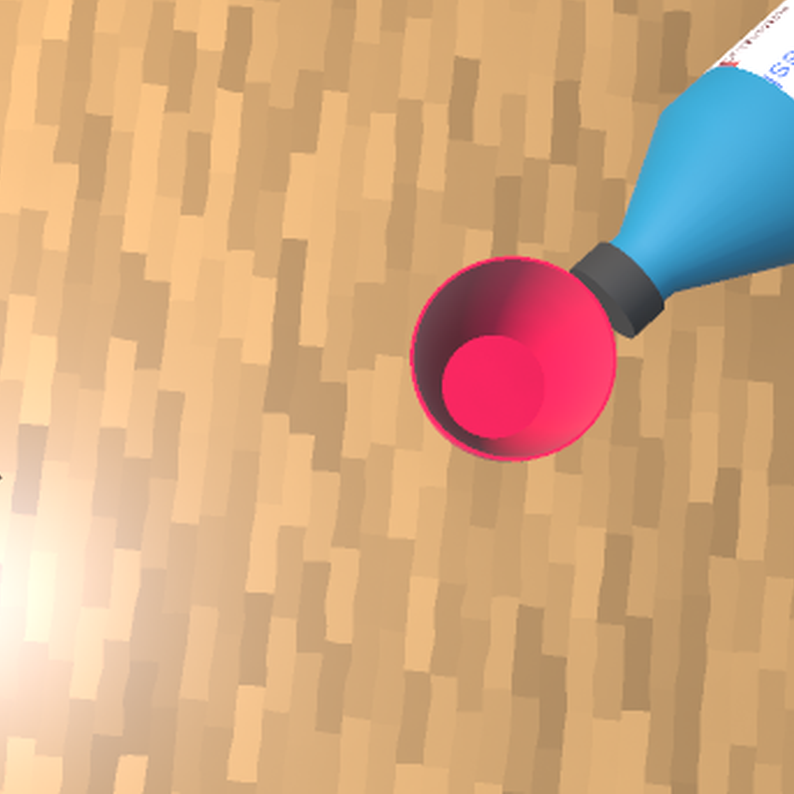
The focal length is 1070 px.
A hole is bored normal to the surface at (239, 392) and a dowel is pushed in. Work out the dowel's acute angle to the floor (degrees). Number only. 90
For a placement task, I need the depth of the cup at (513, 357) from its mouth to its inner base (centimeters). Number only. 8.0
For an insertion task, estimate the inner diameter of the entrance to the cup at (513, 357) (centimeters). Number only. 5.4
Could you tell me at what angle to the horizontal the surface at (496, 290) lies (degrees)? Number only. 85
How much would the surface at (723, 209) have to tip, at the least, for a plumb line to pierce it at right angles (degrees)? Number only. 30
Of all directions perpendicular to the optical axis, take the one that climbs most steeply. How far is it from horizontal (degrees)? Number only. 5
